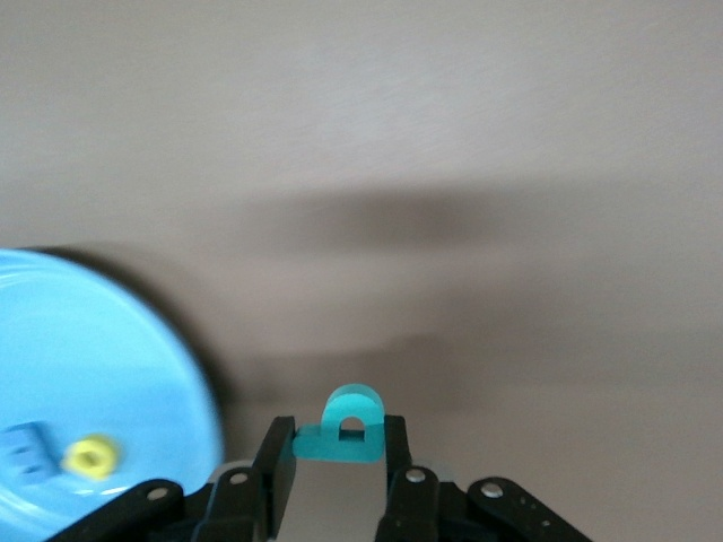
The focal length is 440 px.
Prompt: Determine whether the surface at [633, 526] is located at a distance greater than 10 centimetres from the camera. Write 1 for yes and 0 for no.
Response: 1

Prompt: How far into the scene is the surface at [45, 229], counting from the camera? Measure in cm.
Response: 22.6 centimetres

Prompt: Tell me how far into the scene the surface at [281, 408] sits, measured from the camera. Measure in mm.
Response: 240 millimetres

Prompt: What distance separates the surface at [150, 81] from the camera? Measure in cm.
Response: 20.3 centimetres

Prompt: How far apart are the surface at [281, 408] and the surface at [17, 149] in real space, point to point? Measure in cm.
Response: 18.8 centimetres

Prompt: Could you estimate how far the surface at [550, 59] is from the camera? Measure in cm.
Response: 18.7 centimetres

